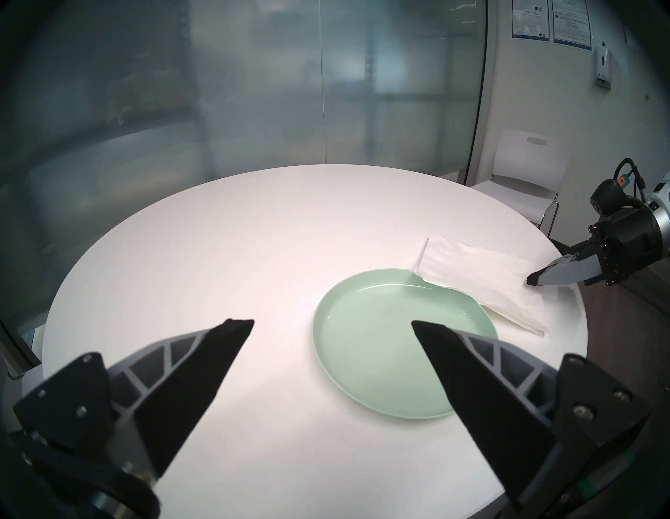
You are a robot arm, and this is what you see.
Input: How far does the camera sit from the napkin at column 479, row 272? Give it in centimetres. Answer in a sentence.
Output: The depth is 35.2 centimetres.
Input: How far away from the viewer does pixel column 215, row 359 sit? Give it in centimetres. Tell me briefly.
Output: About 8.5 centimetres.
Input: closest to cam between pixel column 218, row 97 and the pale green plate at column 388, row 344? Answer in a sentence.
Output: I'd say the pale green plate at column 388, row 344.
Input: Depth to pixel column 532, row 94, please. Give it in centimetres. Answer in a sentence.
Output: Its depth is about 145.6 centimetres.
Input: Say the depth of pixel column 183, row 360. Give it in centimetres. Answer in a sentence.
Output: The camera is 7.0 centimetres from pixel column 183, row 360.
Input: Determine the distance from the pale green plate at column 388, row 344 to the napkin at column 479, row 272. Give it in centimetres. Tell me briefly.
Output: Somewhere around 19.4 centimetres.
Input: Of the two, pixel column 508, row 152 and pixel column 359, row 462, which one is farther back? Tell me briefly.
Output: pixel column 508, row 152
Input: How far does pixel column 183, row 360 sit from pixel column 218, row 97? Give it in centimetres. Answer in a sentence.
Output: I get 93.6 centimetres.
